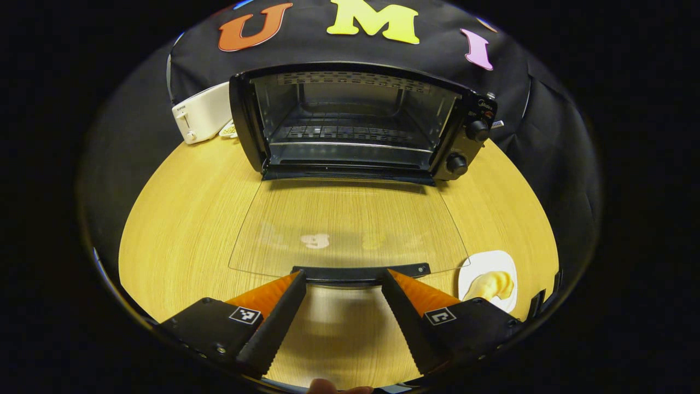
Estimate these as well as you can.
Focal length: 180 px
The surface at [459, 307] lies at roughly 6.5 centimetres from the camera.
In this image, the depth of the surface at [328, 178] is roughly 26.5 centimetres.
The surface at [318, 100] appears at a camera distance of 34.9 centimetres.
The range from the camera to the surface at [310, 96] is 33.8 centimetres.
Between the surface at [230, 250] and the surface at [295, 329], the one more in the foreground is the surface at [295, 329].
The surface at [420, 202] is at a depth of 25.5 centimetres.
